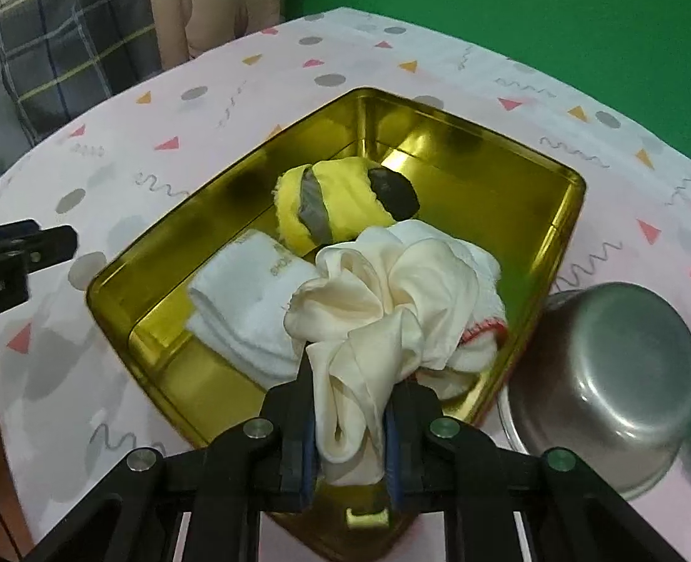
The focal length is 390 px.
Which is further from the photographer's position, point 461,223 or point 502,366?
point 461,223

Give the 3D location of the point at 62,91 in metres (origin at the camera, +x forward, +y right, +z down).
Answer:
(0.562, -0.590, -0.376)

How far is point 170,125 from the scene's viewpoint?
0.322 metres

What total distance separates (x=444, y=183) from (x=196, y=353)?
19.5 cm

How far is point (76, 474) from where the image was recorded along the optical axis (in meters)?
0.145

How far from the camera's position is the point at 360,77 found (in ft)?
1.176

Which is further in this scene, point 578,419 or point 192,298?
point 192,298

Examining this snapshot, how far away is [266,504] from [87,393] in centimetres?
16.7

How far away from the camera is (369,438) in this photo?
0.096m

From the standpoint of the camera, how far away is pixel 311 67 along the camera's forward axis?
37.9cm

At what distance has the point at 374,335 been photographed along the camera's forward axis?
0.103 m

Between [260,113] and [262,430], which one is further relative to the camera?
[260,113]

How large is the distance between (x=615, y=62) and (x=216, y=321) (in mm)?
468

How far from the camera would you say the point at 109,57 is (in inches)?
22.88

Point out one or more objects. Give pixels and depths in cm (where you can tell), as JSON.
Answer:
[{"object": "steel bowl", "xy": [603, 381], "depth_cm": 13.3}, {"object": "white sock", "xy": [244, 310], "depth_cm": 17.8}, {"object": "gold tin", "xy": [567, 231], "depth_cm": 17.1}, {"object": "cream cloth", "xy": [384, 305]}]

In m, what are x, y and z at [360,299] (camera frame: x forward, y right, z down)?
(0.118, 0.005, 0.006)

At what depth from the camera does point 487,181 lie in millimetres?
245

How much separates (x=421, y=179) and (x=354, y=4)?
47.7 cm
